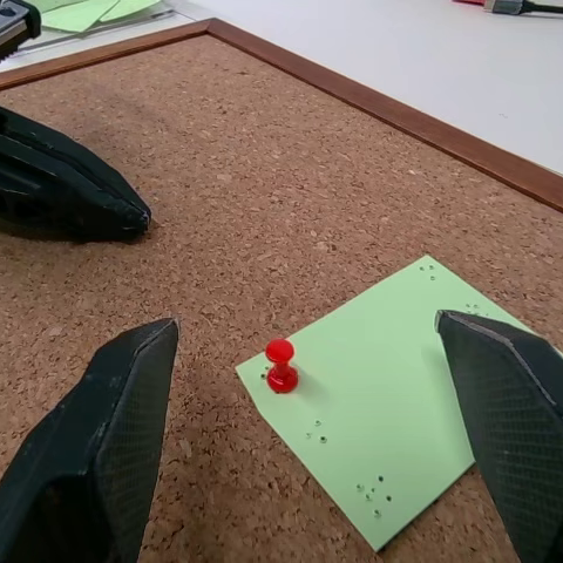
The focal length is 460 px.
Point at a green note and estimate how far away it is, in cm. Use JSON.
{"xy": [401, 375], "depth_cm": 11.9}
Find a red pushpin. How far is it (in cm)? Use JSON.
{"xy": [280, 366], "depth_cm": 11.2}
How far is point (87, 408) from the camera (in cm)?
6.8
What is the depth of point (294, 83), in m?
0.242
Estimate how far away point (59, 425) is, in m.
0.065
